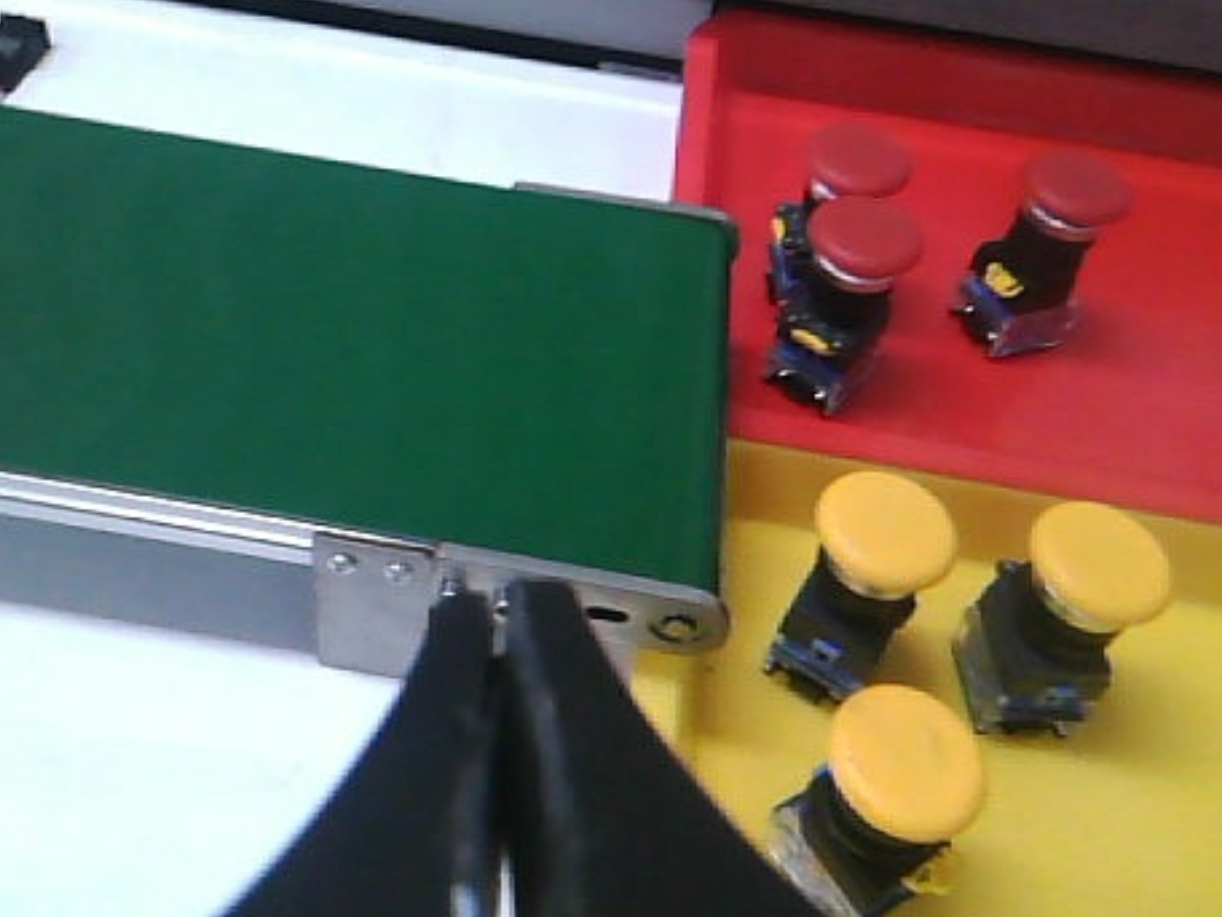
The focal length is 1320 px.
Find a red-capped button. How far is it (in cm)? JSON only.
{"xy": [1078, 189], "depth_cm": 46.8}
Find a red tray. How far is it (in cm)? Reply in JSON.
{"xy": [1201, 395], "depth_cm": 50.9}
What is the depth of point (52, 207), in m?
0.430
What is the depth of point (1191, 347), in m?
0.526
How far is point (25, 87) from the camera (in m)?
0.588
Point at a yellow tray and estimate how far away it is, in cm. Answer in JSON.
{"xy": [1167, 851], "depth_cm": 38.3}
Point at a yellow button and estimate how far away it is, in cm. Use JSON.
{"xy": [904, 762], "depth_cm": 31.7}
